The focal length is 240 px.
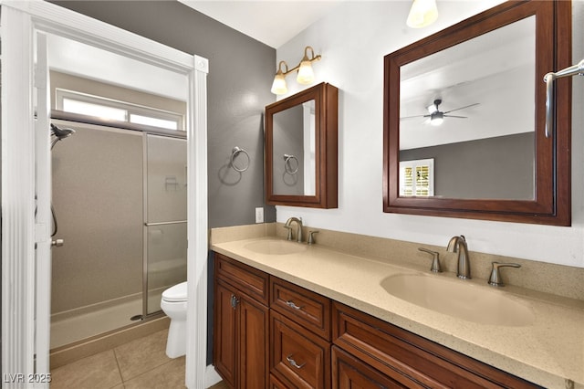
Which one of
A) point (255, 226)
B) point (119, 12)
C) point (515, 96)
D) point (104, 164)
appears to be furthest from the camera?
point (104, 164)

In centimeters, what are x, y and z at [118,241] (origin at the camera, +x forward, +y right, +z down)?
(260, -187, 50)

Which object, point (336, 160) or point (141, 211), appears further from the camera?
point (141, 211)

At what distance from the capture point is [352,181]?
1528 mm

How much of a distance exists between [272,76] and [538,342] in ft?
7.12

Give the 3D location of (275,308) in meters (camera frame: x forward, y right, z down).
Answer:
(1.19, -0.08, 0.56)

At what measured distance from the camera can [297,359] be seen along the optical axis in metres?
1.07

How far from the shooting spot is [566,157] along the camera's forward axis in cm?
81

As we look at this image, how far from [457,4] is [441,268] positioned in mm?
1214

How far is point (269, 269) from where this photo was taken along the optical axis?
1202 millimetres

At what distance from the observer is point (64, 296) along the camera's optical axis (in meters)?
2.31

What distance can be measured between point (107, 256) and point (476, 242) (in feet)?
10.4

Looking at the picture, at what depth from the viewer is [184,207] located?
2877mm

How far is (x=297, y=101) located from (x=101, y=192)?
2.26 meters

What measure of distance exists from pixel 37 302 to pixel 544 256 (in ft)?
7.44

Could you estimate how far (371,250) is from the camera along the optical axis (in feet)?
4.61

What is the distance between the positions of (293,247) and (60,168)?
2.38 m

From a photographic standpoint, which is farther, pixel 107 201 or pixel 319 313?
pixel 107 201

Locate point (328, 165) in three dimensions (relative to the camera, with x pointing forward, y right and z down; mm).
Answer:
(1580, 241, -187)

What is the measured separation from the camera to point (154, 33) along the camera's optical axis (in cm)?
150

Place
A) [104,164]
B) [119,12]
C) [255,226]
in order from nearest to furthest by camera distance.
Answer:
[119,12] < [255,226] < [104,164]

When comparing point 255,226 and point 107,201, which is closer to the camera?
point 255,226

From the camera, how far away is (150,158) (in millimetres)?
2664
